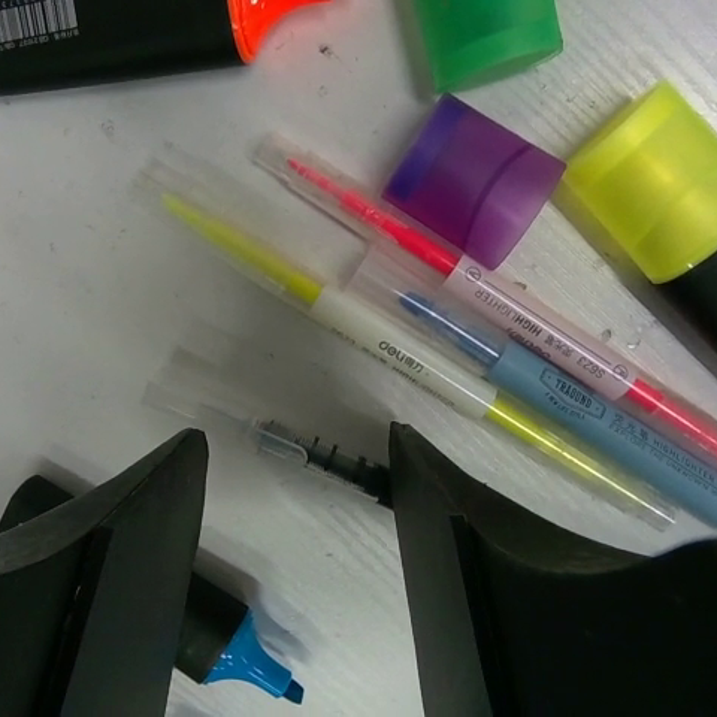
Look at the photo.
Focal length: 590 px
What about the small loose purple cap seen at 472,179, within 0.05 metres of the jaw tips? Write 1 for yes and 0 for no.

0

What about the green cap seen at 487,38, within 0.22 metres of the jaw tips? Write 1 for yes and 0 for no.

1

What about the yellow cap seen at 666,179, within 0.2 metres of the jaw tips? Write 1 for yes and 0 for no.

1

